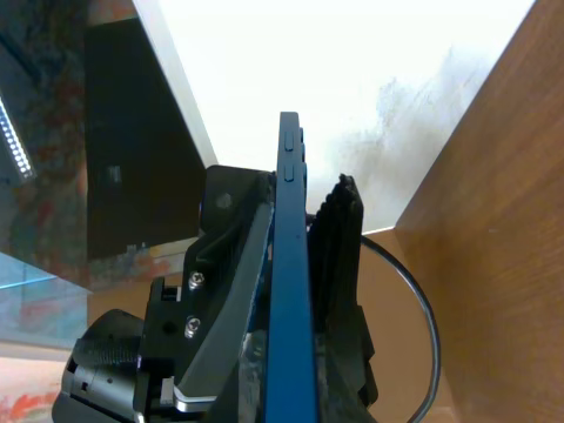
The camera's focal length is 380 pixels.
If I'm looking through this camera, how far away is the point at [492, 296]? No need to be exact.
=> around 0.56 metres
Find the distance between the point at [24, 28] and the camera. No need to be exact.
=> around 1.52 metres
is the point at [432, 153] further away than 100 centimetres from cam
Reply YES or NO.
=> NO
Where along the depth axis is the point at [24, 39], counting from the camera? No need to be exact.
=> around 1.54 metres
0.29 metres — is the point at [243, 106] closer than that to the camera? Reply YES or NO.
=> NO
